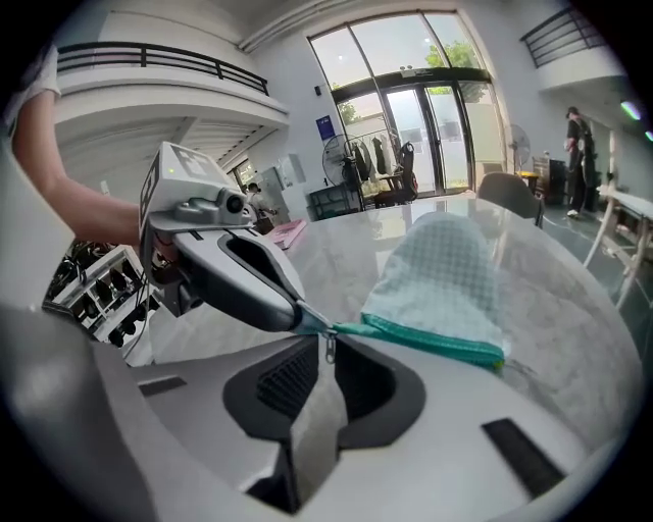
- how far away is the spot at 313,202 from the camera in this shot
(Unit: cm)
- ~329.0 cm
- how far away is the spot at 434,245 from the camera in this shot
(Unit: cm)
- ~16.8 cm
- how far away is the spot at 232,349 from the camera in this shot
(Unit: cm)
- ~18.6 cm
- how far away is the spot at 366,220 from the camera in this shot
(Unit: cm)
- ~47.7 cm
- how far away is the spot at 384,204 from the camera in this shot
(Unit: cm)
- ~254.2 cm
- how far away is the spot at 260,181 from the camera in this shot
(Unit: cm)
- ~312.1 cm
